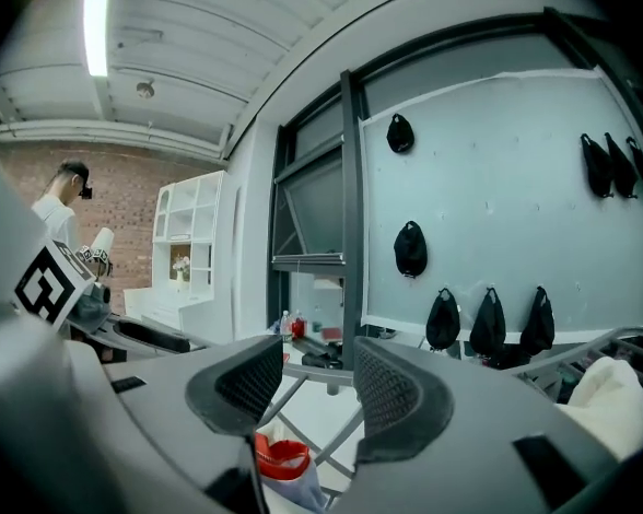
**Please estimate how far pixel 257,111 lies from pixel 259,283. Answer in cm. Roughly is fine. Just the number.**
185

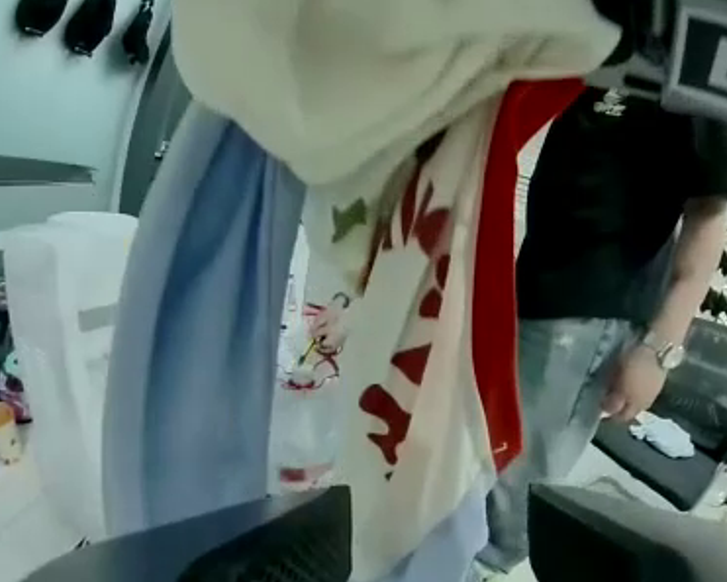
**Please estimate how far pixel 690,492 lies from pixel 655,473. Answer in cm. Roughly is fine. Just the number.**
13

